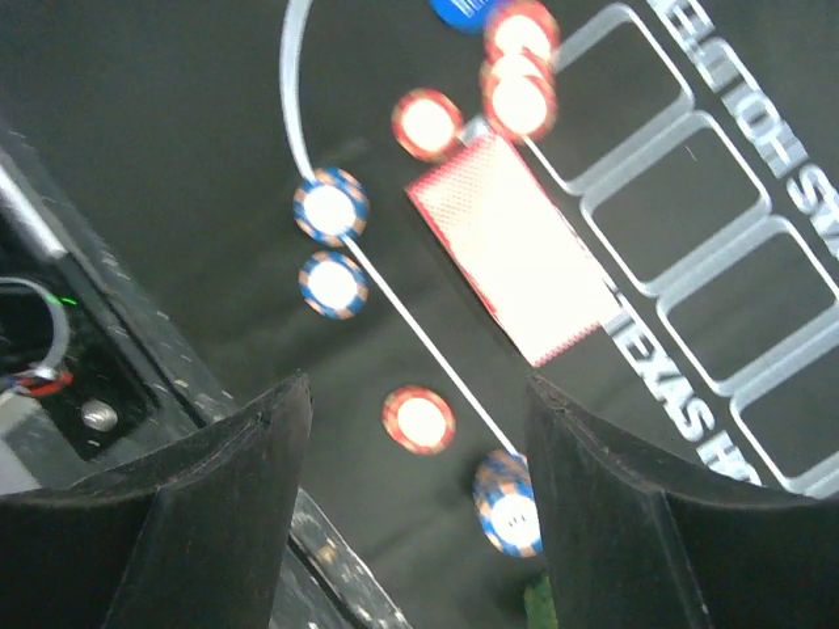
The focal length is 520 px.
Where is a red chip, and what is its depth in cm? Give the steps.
Location: (426, 118)
Endpoints: (402, 99), (451, 148)
Apparent size = √((451 − 402)² + (148 − 99)²) = 69 px
True size ≈ 4.3 cm
Distance from the camera = focal length × true size / apparent size = 520 × 4.3 / 69 = 32.4 cm
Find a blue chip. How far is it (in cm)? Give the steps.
Location: (333, 285)
Endpoints: (308, 260), (359, 311)
Apparent size = √((359 − 308)² + (311 − 260)²) = 72 px
True size ≈ 4.6 cm
Distance from the camera = focal length × true size / apparent size = 520 × 4.6 / 72 = 33.2 cm
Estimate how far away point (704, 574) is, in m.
0.056
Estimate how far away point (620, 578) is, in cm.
7.7
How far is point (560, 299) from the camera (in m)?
0.304
